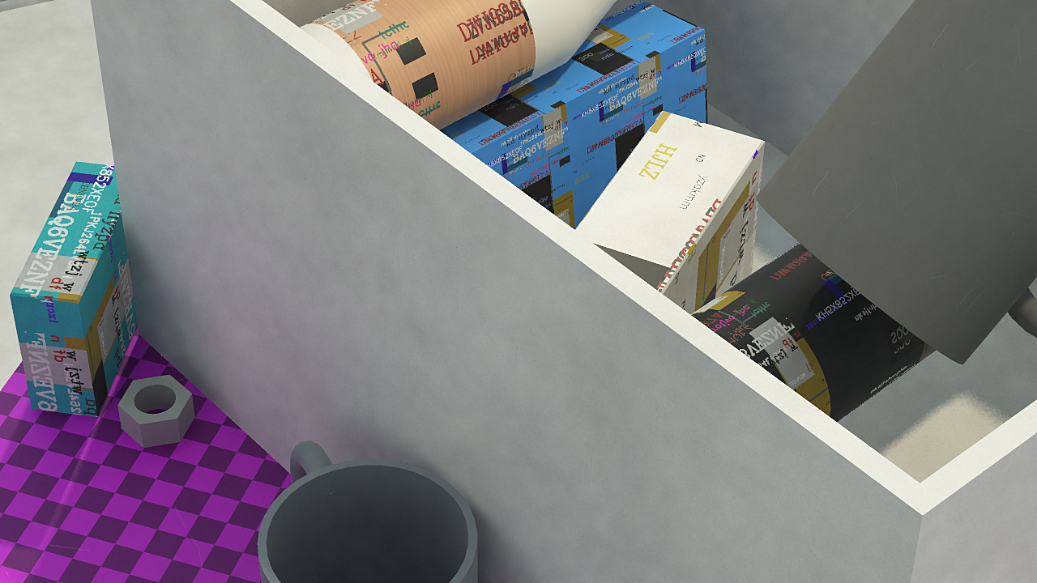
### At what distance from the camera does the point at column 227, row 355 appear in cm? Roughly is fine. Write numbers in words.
eighty-nine centimetres

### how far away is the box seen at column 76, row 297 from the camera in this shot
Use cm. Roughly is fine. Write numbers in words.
eighty-eight centimetres

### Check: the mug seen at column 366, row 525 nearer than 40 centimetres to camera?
no

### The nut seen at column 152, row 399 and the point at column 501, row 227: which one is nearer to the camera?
the point at column 501, row 227

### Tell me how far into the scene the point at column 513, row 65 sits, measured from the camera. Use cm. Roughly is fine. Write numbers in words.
eighty-nine centimetres

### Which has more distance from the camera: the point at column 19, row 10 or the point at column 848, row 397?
the point at column 19, row 10

